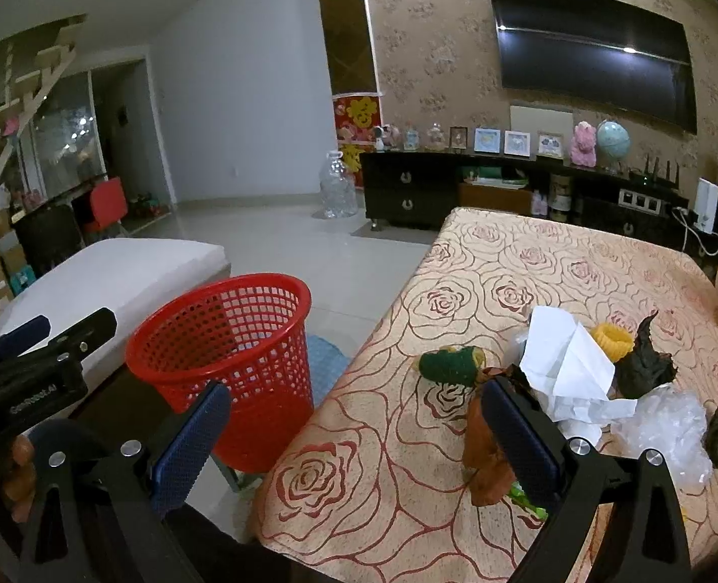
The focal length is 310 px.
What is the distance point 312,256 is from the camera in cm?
152.4

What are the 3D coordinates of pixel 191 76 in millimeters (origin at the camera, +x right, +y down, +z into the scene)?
(-1600, -2091, 2145)

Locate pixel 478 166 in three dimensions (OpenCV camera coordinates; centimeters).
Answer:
(56.3, -59.2, 131.4)

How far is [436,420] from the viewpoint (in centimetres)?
24.1

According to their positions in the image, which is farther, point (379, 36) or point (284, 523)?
point (379, 36)

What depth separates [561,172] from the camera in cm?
110.0

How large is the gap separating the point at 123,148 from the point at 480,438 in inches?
196.83

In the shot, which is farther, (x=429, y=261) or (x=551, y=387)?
(x=429, y=261)

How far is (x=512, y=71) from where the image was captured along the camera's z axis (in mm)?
1145

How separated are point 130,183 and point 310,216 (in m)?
3.410

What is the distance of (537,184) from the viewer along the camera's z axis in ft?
4.262

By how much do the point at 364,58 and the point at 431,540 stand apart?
2136 mm

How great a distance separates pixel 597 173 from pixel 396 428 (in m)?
1.403

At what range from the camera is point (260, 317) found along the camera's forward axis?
0.394m

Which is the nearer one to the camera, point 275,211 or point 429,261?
point 429,261

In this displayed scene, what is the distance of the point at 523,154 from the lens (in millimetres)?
1173

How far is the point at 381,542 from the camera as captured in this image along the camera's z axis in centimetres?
15.6

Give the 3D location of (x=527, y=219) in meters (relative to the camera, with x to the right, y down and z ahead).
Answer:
(0.382, -0.164, 0.620)

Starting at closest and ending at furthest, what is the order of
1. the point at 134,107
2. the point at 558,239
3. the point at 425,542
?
the point at 425,542 → the point at 558,239 → the point at 134,107

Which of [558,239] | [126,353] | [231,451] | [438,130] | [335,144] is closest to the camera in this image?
[126,353]

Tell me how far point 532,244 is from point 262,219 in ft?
6.568

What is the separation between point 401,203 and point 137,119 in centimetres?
365.8

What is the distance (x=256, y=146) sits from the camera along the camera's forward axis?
228.6 centimetres
